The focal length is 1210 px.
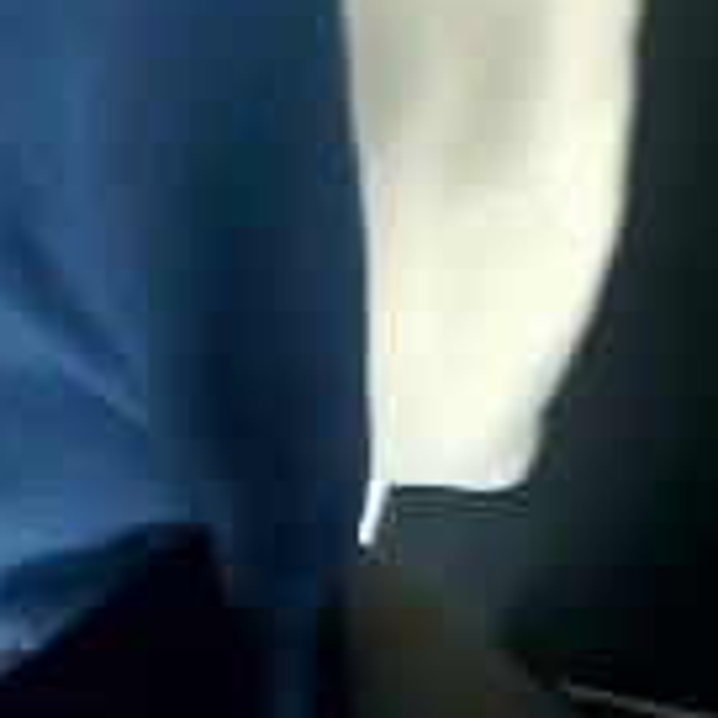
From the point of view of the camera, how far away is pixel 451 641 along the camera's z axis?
12.2 centimetres

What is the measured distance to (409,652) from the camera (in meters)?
0.119

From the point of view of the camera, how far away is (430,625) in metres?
0.126

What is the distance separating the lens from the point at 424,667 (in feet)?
0.378

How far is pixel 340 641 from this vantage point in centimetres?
13.0
